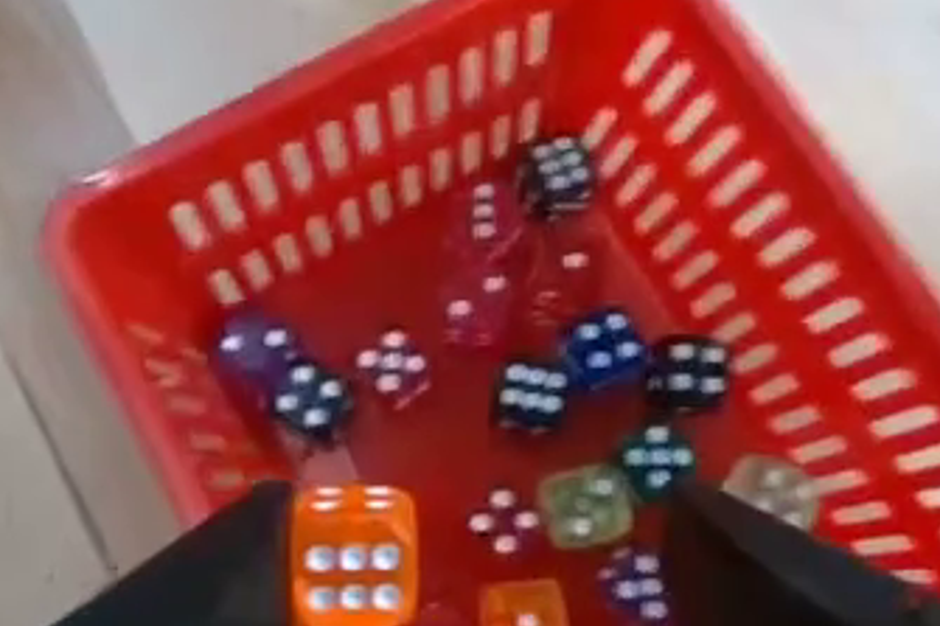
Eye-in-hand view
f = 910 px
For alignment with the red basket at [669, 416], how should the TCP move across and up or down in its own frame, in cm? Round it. 4 cm to the right, 2 cm down.
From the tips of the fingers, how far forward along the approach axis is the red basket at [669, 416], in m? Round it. 0.07 m.
